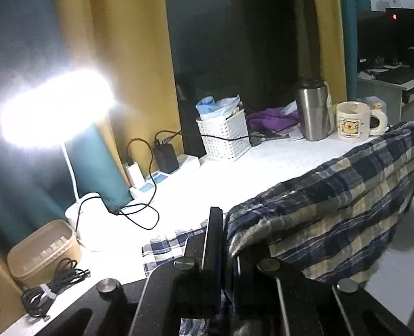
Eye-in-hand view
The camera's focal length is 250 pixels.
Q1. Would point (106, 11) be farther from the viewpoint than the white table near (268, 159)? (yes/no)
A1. No

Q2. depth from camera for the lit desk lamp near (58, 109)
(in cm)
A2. About 32.4cm.

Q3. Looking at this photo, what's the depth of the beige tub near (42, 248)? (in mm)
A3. It's roughly 390mm from the lens.

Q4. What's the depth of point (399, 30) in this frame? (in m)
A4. It's roughly 1.133m from the lens.

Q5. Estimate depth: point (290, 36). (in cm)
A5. I'd estimate 81.5cm.

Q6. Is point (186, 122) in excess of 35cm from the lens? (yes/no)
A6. Yes

